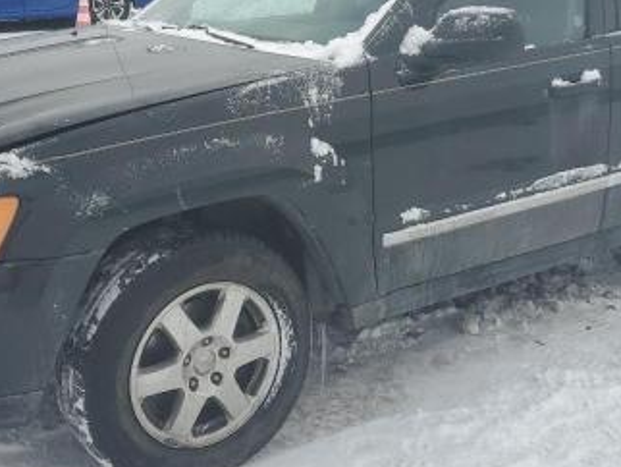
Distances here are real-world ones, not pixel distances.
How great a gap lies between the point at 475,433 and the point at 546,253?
0.87 metres

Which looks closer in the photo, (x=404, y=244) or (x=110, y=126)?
(x=110, y=126)

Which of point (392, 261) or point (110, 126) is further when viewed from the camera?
point (392, 261)

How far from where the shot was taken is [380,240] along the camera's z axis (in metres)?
3.31

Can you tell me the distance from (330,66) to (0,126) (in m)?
1.06

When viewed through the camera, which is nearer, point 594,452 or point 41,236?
point 41,236

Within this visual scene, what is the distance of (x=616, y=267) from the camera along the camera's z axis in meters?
4.99

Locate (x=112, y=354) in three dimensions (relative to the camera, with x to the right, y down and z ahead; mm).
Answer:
(-567, 345, 2822)

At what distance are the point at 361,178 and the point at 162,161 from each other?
0.72 meters

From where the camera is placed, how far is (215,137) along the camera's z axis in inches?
114

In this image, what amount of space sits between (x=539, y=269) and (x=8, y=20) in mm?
9785

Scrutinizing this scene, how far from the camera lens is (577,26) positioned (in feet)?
12.4

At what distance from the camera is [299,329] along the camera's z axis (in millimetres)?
3204

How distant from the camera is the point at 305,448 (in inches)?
131

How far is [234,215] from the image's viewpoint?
3.13 m

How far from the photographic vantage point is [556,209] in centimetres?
380

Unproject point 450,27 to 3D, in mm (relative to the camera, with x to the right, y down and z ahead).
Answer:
(468, -687, 3201)

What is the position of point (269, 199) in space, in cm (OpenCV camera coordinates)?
(-13, -11, 302)

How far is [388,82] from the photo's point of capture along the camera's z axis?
3228 millimetres

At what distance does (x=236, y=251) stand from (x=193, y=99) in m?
0.48

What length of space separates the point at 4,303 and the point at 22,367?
20 centimetres
